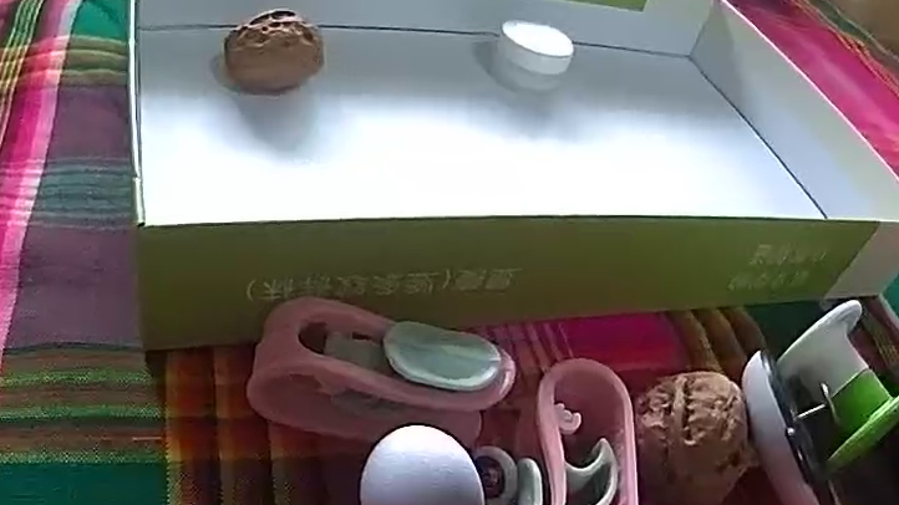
For someone standing in front of the camera and facing it, is the walnut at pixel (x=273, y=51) to their left or right?
A) right B) left
A)
If the photo were flipped horizontally, which side would the green box at pixel (x=681, y=169) be on, left or right?
A) right B) left
B)
Would pulling the green box at pixel (x=681, y=169) to the left bring it closer to the centre of the photo?
A) yes B) no
A)
If something struck the walnut on its left as seen in the photo, would the walnut move toward the middle or the edge of the frame?
A) the middle B) the edge
A)
